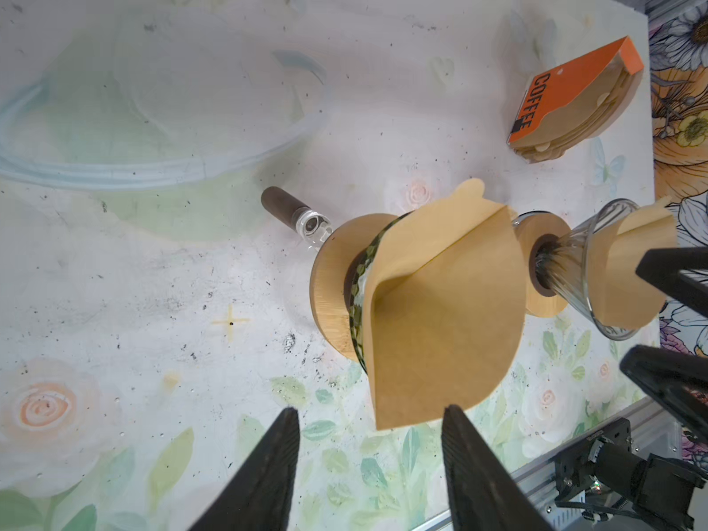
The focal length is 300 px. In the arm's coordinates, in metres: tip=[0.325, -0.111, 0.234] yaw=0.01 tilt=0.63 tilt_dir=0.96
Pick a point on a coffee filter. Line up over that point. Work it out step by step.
Coffee filter: pixel (445, 313)
Where the gripper would land: (280, 317)
Offset right in the picture ≈ 0.071 m
Offset up in the picture ≈ 0.021 m
Picture right, in the arm's axes = (cos(yaw), sin(yaw)) = (cos(0.01), sin(0.01)) = (1.000, 0.010)
Picture up, in the arm's axes = (-sin(yaw), cos(yaw)) = (-0.010, 1.000)
Move = offset right · picture right + offset up · picture up = 0.071 · (1.000, 0.010) + 0.021 · (-0.010, 1.000) = (0.071, 0.022) m
Target = tip + move = (0.325, -0.111) + (0.071, 0.022) = (0.396, -0.089) m
Length of the move = √(0.071² + 0.022²) = 0.074 m
Already lined up (within 0.02 m)? 0.074 ≥ 0.02, so no
